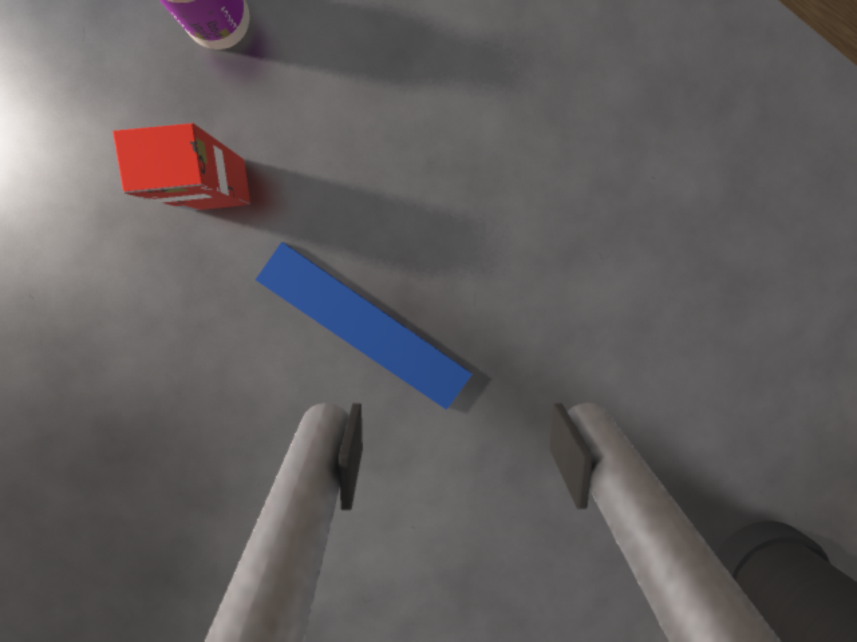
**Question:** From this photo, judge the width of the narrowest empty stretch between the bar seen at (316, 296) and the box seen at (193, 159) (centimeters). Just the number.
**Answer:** 3

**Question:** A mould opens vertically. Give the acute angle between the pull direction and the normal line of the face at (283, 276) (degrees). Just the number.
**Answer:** 0

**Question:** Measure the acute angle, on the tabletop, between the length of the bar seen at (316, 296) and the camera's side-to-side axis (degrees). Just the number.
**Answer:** 36

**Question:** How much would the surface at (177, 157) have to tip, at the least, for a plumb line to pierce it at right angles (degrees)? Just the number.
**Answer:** 0

